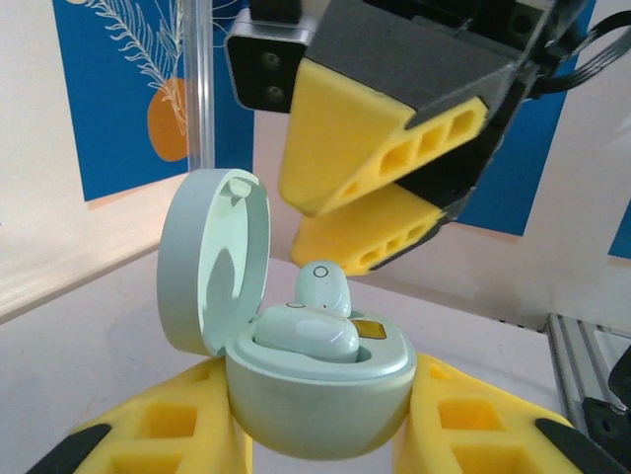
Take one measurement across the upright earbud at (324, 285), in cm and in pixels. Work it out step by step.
True span ≈ 1.5 cm
Opposite edges: (297, 278), (349, 292)
Span in the image = √((349 − 297)² + (292 − 278)²) = 54 px
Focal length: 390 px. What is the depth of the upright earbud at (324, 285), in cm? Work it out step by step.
Distance from the camera = focal length × true span ÷ span in the image = 390 × 1.5 ÷ 54 = 10.8 cm
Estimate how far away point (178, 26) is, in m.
0.726
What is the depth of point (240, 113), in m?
0.789
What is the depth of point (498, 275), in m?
0.685
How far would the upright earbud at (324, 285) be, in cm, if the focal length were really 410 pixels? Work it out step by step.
Distance from the camera = focal length × true span ÷ span in the image = 410 × 1.5 ÷ 54 = 11.4 cm
